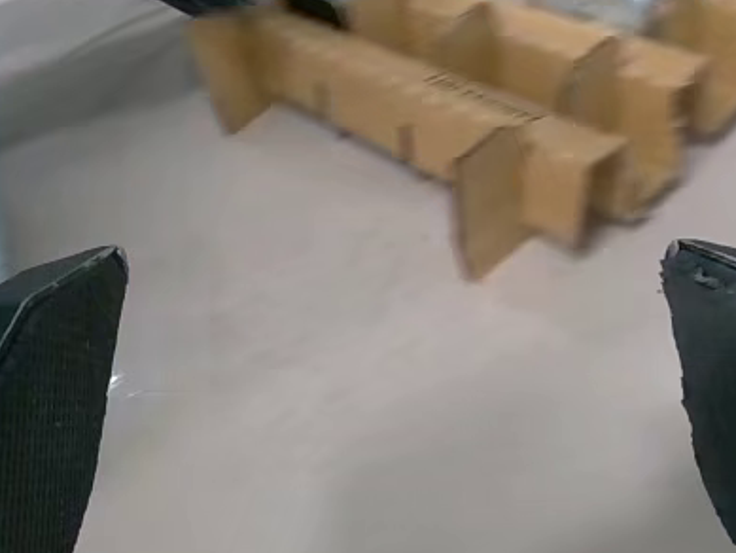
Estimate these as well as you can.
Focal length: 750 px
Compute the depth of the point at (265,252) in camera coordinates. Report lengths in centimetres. 25.1
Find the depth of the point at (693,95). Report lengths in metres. 0.222
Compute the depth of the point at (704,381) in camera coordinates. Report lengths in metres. 0.094
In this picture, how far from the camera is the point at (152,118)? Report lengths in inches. 12.7
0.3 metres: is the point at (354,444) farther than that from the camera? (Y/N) N
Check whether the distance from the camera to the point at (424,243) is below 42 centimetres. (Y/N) Y
